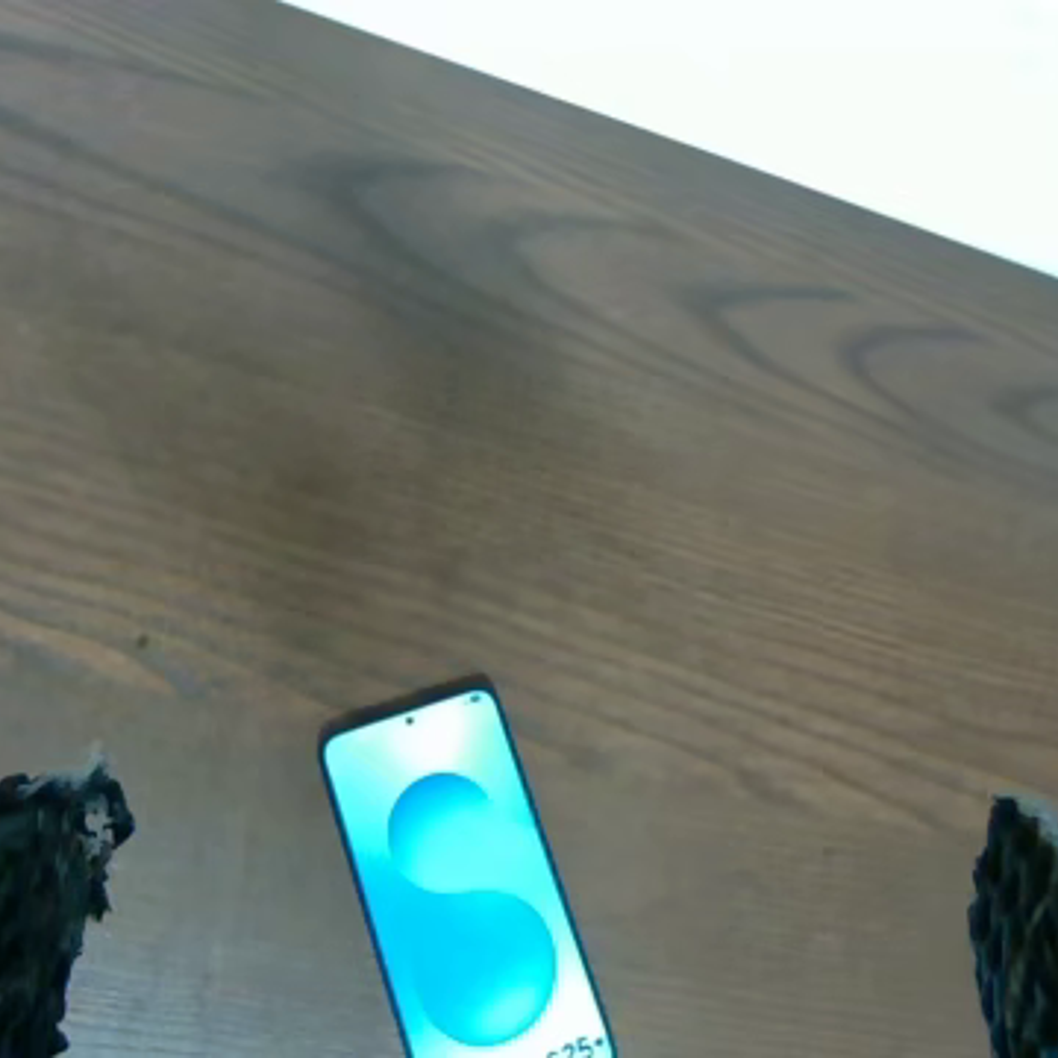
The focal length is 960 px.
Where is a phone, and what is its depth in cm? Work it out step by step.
Pixel: (492, 988)
Opposite edges: (369, 922), (550, 862)
Size in the image = √((550 - 369)² + (922 - 862)²) = 191 px
Real size ≈ 7.3 cm
Depth = focal length · real size / size in the image = 960 · 7.3 / 191 = 36.7 cm
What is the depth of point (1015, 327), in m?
0.577
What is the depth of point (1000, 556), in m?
0.516
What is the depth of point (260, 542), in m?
0.399
